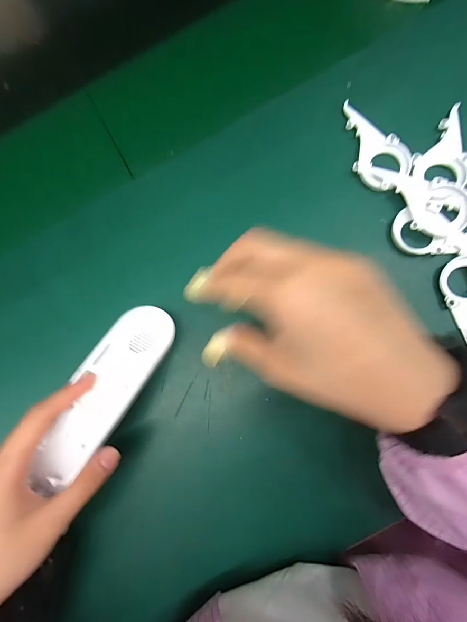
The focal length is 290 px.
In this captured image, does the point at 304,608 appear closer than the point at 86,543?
Yes

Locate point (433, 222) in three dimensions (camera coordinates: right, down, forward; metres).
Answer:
(0.180, -0.080, 0.265)

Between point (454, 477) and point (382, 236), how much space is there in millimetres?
203

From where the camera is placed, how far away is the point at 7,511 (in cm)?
19.0

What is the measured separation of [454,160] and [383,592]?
348 millimetres

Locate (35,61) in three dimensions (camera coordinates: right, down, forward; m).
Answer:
(-0.504, -0.636, 0.751)

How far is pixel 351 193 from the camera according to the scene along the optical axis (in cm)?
29.3

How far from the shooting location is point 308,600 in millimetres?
204

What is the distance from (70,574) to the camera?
0.26 metres

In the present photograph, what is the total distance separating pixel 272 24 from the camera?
0.32 m

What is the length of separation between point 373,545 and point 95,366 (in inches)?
13.20

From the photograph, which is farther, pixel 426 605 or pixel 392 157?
pixel 392 157

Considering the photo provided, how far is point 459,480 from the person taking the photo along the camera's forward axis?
147mm

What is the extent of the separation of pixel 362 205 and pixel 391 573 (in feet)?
0.98

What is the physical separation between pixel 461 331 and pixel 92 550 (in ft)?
1.24

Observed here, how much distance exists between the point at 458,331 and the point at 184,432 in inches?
10.19

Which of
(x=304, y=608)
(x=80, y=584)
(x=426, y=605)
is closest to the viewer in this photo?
(x=426, y=605)

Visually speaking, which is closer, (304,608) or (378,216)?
(304,608)

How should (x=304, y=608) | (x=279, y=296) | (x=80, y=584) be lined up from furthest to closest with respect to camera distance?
(x=80, y=584)
(x=304, y=608)
(x=279, y=296)

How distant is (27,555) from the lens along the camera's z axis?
0.636ft

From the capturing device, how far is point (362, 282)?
160 mm

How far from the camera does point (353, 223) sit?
0.29 metres

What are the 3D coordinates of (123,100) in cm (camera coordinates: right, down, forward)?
(-12.0, -22.9, 32.1)
